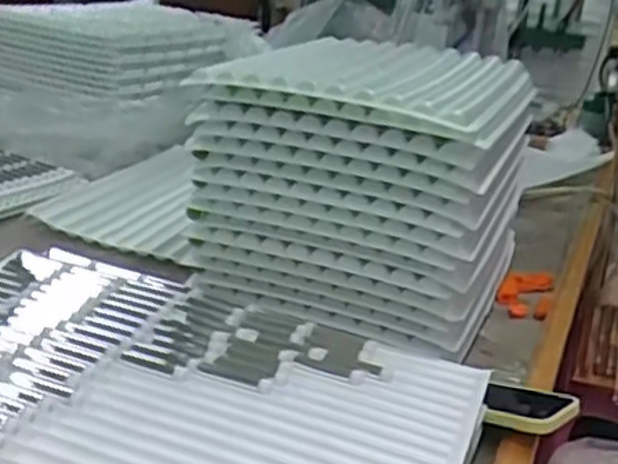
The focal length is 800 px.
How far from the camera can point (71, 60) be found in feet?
4.320

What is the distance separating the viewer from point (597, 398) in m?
1.277

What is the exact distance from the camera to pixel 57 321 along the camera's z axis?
69.8 centimetres

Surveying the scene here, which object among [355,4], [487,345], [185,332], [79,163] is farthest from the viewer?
[355,4]

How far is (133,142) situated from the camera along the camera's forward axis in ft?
4.460

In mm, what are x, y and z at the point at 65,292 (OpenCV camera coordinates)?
(-232, 57, 751)

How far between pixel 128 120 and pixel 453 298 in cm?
74.6

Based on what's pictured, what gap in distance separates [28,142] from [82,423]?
89.7 cm

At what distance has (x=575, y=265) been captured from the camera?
1144mm

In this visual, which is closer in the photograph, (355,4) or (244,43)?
(244,43)

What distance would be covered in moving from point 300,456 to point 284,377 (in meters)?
0.097

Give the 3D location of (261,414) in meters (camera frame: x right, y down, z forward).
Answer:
(-0.036, 0.140, 0.607)

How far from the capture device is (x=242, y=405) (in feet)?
2.026

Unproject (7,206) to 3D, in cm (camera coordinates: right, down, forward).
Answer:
(-43.3, -3.7, 112.9)

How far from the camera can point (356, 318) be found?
84.8 cm

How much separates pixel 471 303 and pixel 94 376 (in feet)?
1.281

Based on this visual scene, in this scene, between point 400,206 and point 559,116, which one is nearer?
point 400,206

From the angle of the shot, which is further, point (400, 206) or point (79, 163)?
point (79, 163)

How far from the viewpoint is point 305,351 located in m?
0.692

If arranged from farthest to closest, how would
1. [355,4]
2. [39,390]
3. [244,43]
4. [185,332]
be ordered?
1. [355,4]
2. [244,43]
3. [185,332]
4. [39,390]

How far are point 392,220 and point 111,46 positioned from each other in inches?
28.46

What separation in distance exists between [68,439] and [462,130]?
0.428 metres

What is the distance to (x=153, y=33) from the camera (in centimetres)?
131.1
